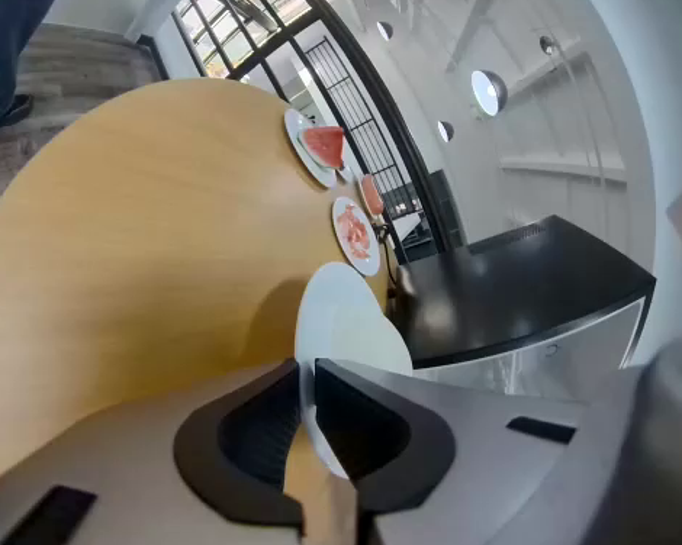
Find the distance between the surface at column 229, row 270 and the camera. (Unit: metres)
Roughly 0.139 m from the viewpoint.

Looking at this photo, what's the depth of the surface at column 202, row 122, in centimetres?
About 13.7 cm.

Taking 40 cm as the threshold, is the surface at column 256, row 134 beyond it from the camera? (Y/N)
N.

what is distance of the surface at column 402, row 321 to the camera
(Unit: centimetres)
It's 42.2 cm away.

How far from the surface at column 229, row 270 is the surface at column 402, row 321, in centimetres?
Looks like 35.7 cm.

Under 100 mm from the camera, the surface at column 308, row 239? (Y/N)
N.

